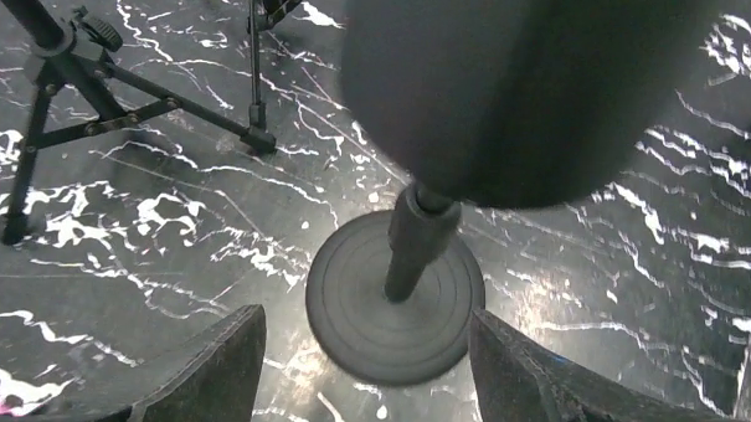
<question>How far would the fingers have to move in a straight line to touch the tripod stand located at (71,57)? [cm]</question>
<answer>About 22.4 centimetres</answer>
